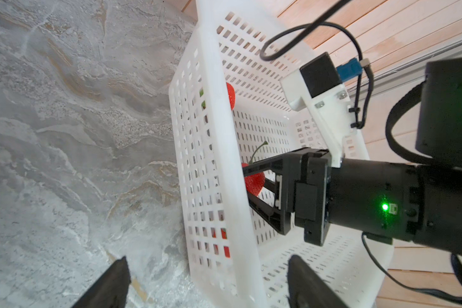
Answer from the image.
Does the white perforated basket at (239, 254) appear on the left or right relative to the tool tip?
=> Right.
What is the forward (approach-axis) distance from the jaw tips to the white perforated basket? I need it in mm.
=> 10 mm.
